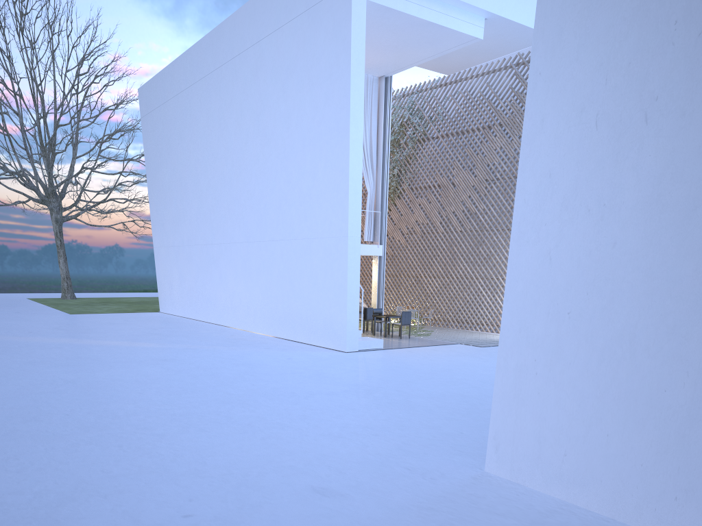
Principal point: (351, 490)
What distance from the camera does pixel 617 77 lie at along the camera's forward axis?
2142 millimetres

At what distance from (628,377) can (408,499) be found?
3.52ft

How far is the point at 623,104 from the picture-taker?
214cm

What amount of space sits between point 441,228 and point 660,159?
9.14 m

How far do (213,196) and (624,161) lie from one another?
29.6ft

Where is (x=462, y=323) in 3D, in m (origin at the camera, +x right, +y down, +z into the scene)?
(2.09, -3.12, 10.60)

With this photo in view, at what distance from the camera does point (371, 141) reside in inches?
346

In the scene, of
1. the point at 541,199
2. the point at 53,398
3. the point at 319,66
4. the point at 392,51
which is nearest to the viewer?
the point at 541,199

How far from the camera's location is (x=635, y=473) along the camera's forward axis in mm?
2393

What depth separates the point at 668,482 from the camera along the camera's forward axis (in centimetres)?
228

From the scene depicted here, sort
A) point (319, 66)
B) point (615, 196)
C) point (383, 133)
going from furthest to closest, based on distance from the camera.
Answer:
point (383, 133) > point (319, 66) > point (615, 196)

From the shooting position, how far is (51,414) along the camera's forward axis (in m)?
4.08

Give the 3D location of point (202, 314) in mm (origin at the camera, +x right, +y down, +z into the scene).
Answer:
(-2909, -3444, 11054)

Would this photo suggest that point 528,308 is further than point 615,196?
Yes

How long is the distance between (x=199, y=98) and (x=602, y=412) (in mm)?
9913

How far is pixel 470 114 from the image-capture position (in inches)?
374

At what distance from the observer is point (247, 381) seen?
17.7ft

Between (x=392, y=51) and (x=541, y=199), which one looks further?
(x=392, y=51)

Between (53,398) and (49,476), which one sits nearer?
(49,476)

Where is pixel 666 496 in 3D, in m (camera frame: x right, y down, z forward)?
(1.29, 0.03, 2.30)

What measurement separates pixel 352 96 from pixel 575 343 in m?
5.47

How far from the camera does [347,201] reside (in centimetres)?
673

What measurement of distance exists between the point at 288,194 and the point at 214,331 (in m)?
2.69
